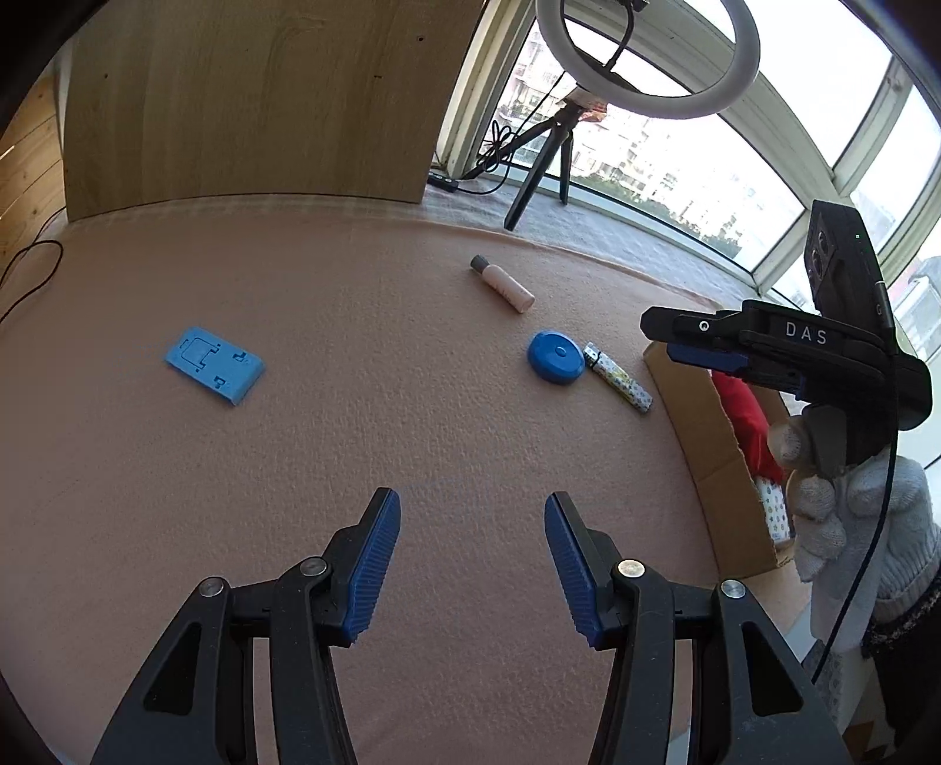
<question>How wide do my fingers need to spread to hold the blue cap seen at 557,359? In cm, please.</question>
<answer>4.9 centimetres</answer>
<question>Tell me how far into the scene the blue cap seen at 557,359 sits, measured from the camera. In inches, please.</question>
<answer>11.3 inches</answer>
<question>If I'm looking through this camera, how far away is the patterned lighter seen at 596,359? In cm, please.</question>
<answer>31.1 centimetres</answer>
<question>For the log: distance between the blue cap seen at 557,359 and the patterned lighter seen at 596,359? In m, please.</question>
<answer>0.048 metres</answer>
